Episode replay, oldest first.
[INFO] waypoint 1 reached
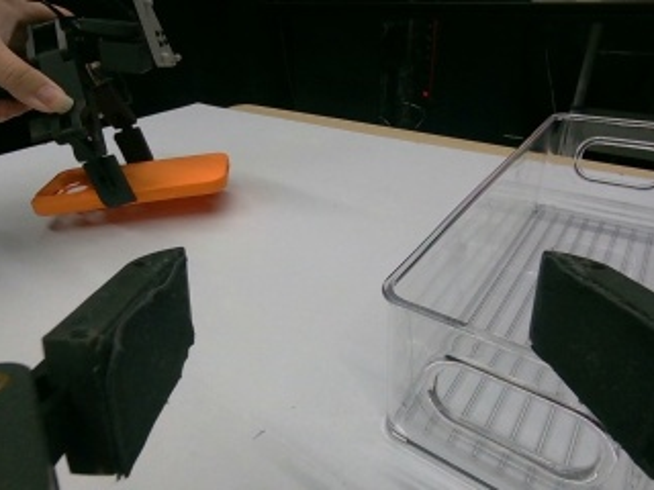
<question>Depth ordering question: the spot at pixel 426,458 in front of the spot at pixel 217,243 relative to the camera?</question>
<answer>Yes</answer>
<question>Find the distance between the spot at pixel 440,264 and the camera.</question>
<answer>0.192 m</answer>
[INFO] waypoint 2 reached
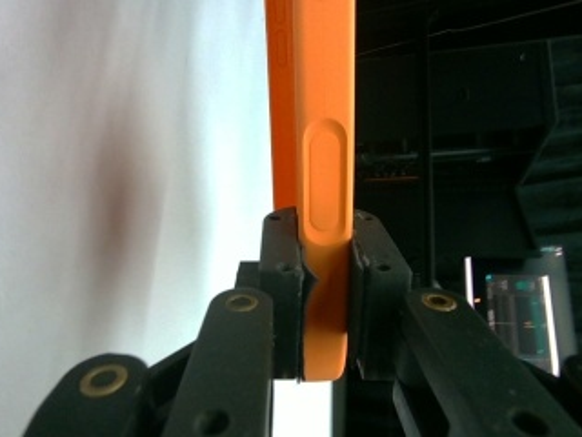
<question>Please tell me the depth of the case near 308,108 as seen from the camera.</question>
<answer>0.079 m</answer>
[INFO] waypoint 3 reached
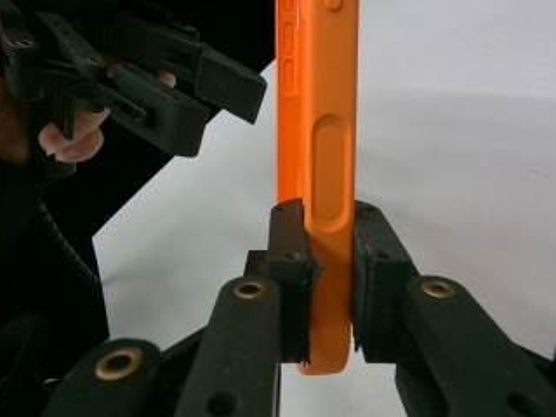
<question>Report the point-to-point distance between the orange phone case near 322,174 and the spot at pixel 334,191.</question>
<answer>0.005 m</answer>
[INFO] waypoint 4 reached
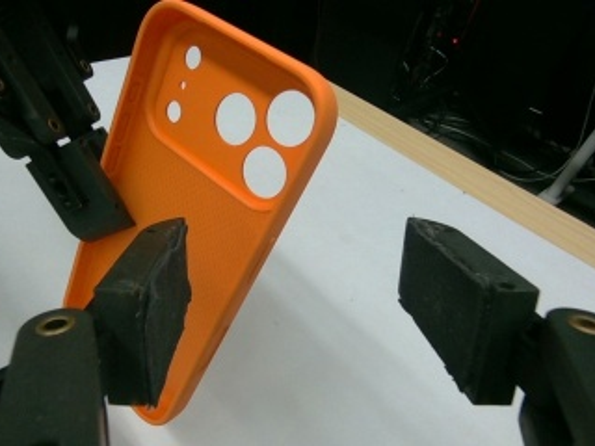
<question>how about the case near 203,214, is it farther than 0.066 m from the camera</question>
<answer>Yes</answer>
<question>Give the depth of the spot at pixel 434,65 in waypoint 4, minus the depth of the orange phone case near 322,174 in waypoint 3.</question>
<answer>1.860 m</answer>
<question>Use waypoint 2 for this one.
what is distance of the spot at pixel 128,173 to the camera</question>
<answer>0.144 m</answer>
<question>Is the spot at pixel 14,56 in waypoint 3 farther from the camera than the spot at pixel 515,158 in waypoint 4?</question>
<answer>No</answer>
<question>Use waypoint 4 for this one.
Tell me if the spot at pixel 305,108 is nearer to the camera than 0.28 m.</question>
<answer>No</answer>
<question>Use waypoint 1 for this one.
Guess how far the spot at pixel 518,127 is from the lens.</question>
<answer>1.889 m</answer>
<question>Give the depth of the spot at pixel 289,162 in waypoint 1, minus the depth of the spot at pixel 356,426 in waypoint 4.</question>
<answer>0.257 m</answer>
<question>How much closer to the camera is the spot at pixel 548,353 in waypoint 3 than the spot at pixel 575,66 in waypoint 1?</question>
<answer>1.509 m</answer>
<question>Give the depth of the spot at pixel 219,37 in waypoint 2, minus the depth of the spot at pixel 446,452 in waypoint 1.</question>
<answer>0.034 m</answer>
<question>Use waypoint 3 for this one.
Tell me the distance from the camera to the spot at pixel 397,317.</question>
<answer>0.077 m</answer>
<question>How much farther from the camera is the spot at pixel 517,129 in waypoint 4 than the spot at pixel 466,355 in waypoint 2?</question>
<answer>1.775 m</answer>
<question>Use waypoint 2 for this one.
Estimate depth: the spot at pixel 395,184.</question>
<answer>2.091 m</answer>
